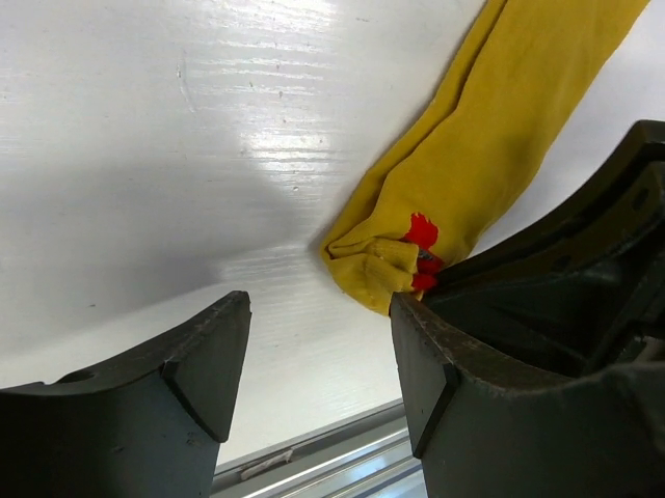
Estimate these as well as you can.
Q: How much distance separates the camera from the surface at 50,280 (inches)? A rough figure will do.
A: 5in
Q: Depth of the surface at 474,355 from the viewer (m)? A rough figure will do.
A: 0.09m
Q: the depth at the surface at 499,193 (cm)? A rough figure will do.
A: 20cm
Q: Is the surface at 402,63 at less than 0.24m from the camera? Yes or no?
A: Yes
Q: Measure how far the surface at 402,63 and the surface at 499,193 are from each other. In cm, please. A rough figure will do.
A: 8cm
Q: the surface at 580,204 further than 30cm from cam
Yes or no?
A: No
